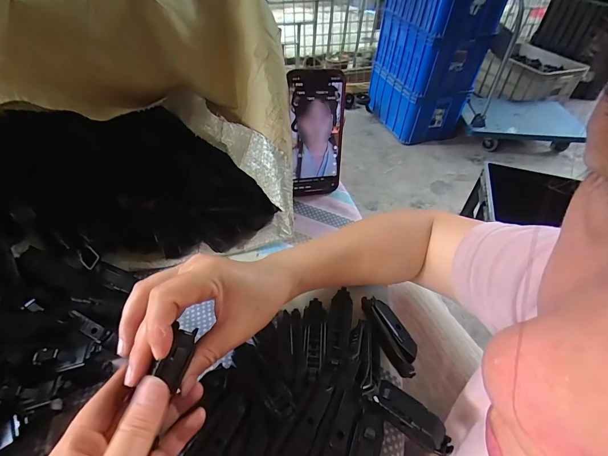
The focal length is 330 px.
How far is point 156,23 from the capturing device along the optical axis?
336mm

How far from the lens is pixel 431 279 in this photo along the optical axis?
0.36m

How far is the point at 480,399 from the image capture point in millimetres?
282

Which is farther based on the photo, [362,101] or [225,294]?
[362,101]

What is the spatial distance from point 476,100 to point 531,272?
2513 mm

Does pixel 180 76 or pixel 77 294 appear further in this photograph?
pixel 180 76

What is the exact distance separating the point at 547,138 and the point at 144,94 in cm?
255.9

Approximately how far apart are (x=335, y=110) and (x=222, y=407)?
1.152 ft

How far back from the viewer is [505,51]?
2088mm

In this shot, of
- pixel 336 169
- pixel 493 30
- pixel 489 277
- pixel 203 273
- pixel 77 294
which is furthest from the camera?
pixel 493 30

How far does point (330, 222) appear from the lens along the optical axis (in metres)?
0.43

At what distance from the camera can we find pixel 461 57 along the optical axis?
1.97 meters

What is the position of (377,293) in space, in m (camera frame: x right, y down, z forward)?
(0.079, 0.071, 0.352)

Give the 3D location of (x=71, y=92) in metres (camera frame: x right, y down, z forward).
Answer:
(-0.229, -0.133, 0.324)

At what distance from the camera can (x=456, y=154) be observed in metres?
2.17

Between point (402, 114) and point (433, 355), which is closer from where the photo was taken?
point (433, 355)

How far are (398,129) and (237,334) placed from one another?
2.41 metres

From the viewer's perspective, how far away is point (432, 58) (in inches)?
74.90

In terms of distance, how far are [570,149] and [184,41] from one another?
2.68 m

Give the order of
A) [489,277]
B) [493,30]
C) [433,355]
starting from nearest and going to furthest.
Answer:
[489,277] → [433,355] → [493,30]

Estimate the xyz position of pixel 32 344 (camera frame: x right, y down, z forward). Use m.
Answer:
(-0.223, 0.095, 0.269)

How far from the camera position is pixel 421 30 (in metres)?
1.91

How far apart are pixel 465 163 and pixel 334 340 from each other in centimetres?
209.2
